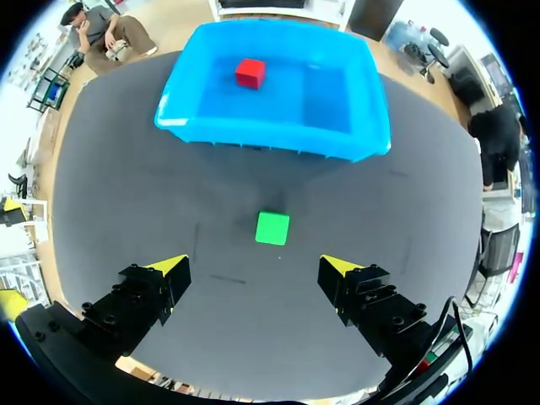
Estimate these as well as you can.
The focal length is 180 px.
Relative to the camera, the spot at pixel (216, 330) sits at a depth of 20 cm.
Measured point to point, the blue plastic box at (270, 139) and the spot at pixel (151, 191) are 17 cm apart.
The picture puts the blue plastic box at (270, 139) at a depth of 17 cm.
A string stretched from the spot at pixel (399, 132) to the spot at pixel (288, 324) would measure 32 cm.
